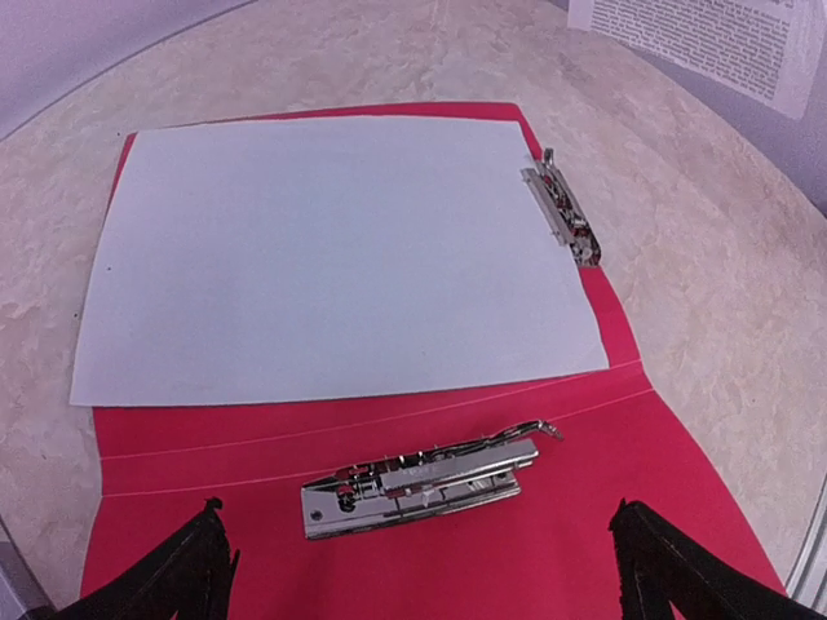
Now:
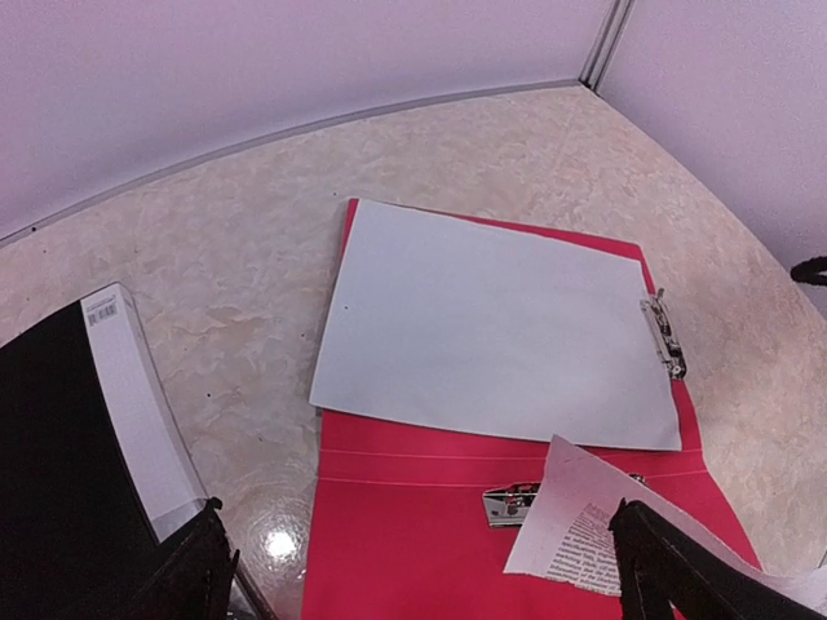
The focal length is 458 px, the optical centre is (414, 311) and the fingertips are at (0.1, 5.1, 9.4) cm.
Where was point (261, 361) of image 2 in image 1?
[37, 359]
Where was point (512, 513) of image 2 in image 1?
[347, 510]
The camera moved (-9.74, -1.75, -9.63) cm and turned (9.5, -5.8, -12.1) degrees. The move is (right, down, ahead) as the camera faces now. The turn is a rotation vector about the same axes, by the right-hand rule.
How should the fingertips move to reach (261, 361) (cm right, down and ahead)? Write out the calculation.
Same point in image 1: (37, 359)
Lens distortion: too large to triangulate
Estimated depth ≈ 32.3 cm
Right of the camera ≈ -11.3 cm
Down from the camera ≈ 3.7 cm
From the fingertips = (right, down, depth) - fingertips = (-11.3, 3.7, 32.3) - (0.1, 5.1, 9.4) = (-11.4, -1.4, 22.9) cm
Between the fingers? no
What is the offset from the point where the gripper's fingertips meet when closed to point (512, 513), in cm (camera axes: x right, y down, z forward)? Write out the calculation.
Same point in image 1: (347, 510)
Lens distortion: too large to triangulate
Estimated depth ≈ 27.2 cm
Right of the camera ≈ 6.3 cm
Down from the camera ≈ 13.1 cm
From the fingertips = (right, down, depth) - fingertips = (6.3, 13.1, 27.2) - (0.1, 5.1, 9.4) = (6.2, 8.0, 17.8) cm
Between the fingers? no
